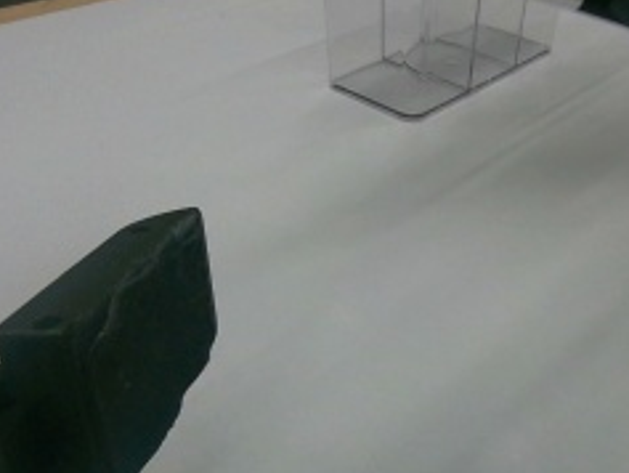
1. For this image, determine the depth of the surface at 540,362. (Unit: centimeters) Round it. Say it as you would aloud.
Sixteen centimetres.
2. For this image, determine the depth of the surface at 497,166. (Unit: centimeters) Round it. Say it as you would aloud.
Twenty-four centimetres.
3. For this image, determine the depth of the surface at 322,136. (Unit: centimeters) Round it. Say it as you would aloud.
Twenty-six centimetres.
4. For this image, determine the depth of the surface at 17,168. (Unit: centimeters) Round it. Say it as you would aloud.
Twenty-six centimetres.
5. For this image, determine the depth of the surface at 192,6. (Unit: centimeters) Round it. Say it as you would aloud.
Forty-one centimetres.
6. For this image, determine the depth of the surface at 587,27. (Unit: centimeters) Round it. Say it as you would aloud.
Thirty-six centimetres.
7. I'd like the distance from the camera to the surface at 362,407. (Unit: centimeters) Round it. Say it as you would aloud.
Fifteen centimetres.
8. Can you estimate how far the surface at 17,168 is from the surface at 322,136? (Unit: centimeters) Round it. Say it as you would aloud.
Thirteen centimetres.
